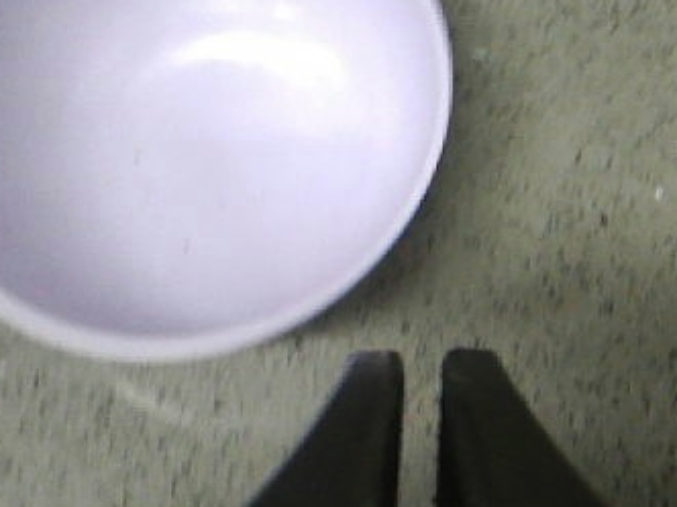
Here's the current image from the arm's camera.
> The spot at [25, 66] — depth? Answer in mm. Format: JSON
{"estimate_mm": 286}
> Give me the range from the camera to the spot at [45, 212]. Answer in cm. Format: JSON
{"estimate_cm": 28.0}
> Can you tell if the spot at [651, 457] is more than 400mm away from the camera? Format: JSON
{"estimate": false}
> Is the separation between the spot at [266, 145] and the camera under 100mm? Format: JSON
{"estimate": false}
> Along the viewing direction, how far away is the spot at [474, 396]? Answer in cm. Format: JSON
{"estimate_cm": 10.4}
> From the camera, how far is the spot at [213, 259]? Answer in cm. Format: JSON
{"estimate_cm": 28.7}
